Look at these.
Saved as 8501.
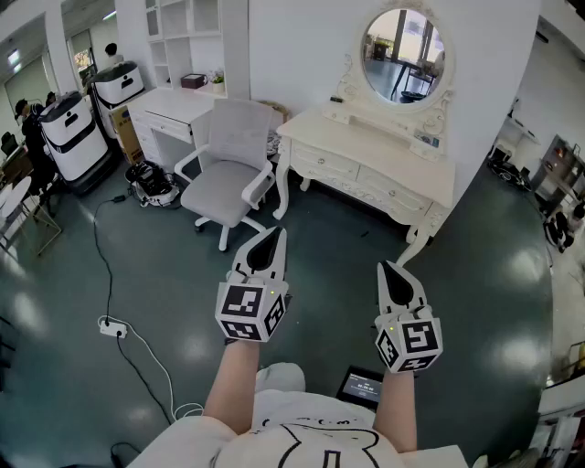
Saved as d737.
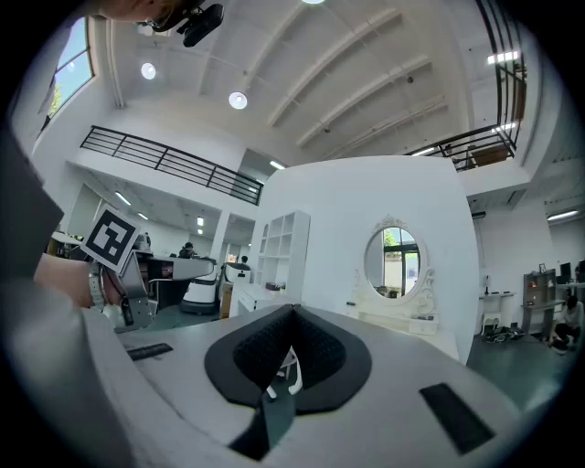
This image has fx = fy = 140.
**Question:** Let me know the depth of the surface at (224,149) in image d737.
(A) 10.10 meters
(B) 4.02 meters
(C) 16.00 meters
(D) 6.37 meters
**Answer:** (B) 4.02 meters

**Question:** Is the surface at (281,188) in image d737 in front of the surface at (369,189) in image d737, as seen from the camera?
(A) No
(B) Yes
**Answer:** (A) No

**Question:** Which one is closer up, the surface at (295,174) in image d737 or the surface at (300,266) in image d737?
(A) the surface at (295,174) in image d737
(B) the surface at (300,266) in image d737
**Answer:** (B) the surface at (300,266) in image d737

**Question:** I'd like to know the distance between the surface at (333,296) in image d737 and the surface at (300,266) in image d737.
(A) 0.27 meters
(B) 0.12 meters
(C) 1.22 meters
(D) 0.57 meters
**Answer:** (D) 0.57 meters

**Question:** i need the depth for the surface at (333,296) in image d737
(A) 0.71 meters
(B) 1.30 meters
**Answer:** (B) 1.30 meters

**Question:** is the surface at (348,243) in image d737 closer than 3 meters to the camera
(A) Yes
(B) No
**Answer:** (A) Yes

